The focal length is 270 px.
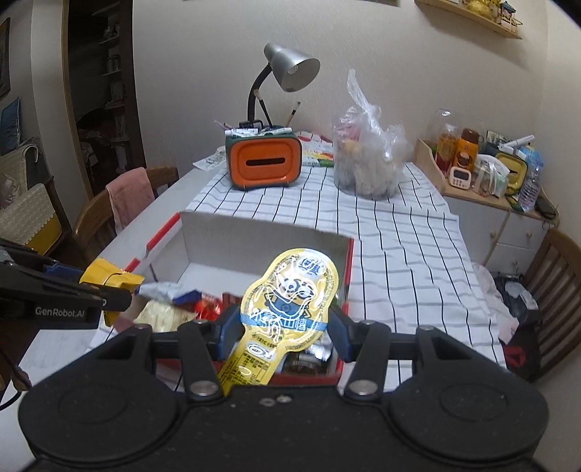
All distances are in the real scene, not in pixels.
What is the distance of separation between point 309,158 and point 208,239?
54.4cm

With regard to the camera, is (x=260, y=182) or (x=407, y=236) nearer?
(x=407, y=236)

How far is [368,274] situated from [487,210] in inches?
23.42

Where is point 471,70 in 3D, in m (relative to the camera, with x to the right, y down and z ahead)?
(0.719, -0.680, 0.689)

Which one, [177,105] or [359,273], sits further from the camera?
[177,105]

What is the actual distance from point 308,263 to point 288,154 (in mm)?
560

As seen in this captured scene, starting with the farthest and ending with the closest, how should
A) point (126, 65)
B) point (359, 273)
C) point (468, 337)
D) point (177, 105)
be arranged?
point (126, 65) → point (177, 105) → point (359, 273) → point (468, 337)

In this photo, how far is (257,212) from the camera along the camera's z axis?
621mm

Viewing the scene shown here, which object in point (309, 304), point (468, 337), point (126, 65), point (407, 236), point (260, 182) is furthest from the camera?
point (126, 65)

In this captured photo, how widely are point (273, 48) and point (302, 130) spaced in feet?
1.318

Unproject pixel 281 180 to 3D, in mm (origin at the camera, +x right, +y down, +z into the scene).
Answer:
(-9, -175, 702)

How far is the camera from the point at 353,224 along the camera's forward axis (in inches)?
23.19

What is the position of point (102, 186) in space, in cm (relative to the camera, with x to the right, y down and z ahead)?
(-209.5, -69.4, 253.7)

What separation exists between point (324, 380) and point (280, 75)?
74.9 cm

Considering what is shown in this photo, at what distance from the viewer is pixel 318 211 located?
0.631 m

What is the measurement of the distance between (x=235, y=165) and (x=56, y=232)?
1.707 m

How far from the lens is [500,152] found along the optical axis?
29.01 inches

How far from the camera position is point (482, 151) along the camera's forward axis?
764 millimetres

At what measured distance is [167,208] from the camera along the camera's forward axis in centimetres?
63.1

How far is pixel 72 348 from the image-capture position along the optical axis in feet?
1.009

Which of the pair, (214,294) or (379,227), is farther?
(379,227)

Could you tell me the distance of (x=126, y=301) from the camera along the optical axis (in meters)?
0.161

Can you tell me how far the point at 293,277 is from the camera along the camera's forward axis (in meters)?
0.155
